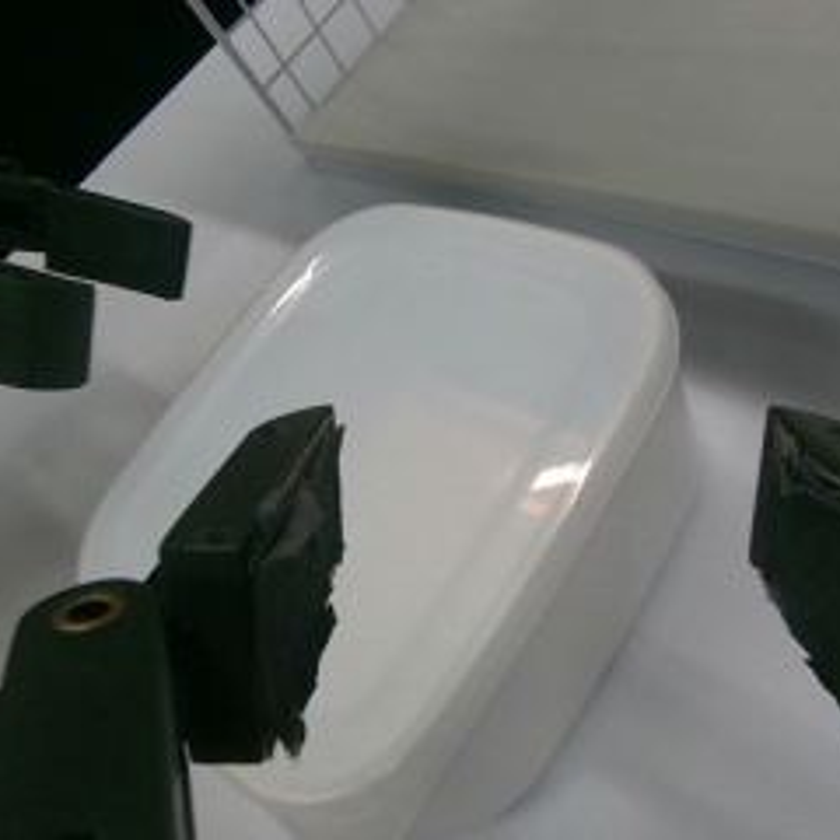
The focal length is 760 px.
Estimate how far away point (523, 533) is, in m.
0.132
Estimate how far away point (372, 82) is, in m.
0.340
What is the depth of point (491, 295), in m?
0.166
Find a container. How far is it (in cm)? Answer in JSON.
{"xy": [477, 330], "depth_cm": 16.2}
